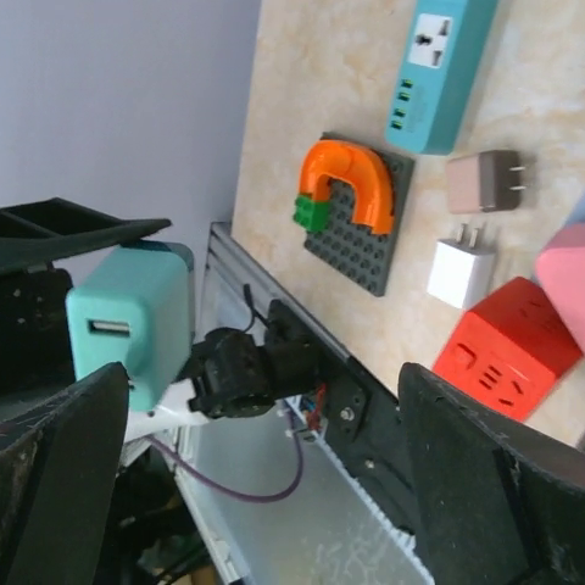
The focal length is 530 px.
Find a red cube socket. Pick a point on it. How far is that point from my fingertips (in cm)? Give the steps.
Where the fingertips would meet: pixel (265, 369), depth ≈ 14.9 cm
Red cube socket: pixel (510, 352), depth ≈ 28.0 cm
Ahead = object depth - fingertip depth = 28.0 - 14.9 = 13.1 cm
Right of the fingertips ≈ 12.7 cm
Down from the fingertips ≈ 1.0 cm
Total distance = √(ahead² + right² + down²) = √(13.1² + 12.7² + 1.0²) = 18.3 cm
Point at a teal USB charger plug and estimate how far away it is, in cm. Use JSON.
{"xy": [449, 31], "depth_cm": 36.2}
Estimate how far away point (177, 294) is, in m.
0.161
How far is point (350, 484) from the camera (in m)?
0.566
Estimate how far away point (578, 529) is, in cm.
6.2
